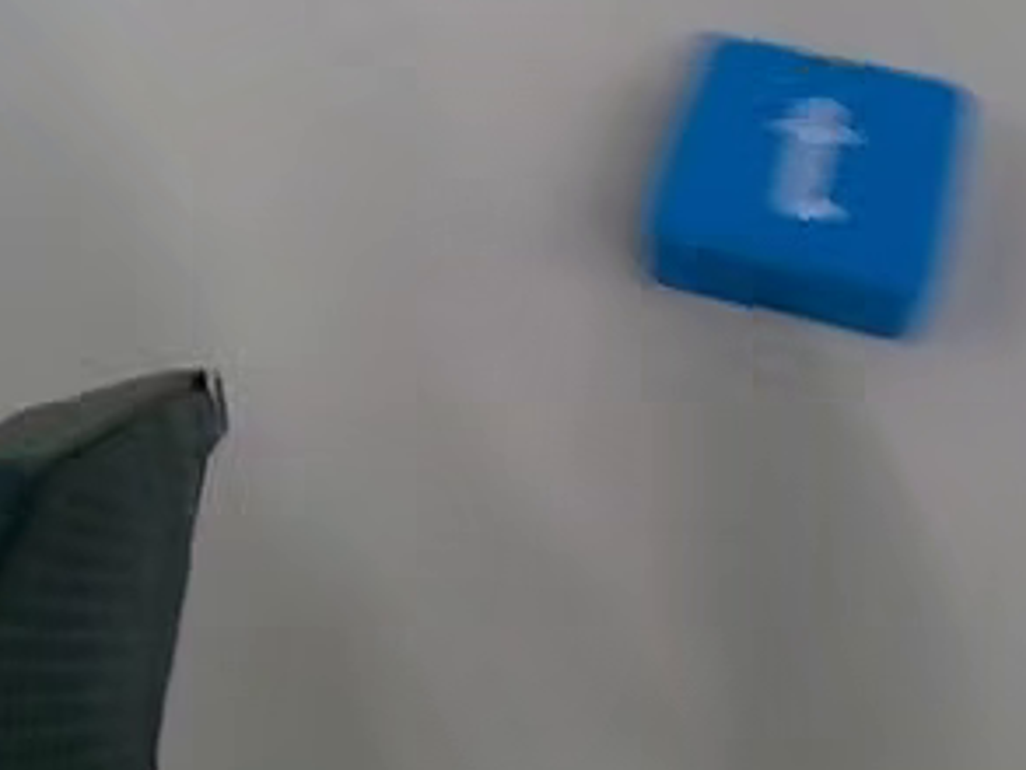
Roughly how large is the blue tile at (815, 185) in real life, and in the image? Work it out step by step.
True size ≈ 3.1 cm
Edge pixels: (667, 153), (950, 216)
Apparent size = √((950 − 667)² + (216 − 153)²) = 290 px
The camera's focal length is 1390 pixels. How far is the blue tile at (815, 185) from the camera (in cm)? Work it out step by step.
Depth = focal length × true size ÷ apparent size = 1390 × 3.1 ÷ 290 = 14.9 cm
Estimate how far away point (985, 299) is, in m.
0.153
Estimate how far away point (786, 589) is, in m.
0.133
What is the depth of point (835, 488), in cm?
13.9
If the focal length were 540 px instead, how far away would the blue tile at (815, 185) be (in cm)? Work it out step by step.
Depth = focal length × true size ÷ apparent size = 540 × 3.1 ÷ 290 = 5.8 cm
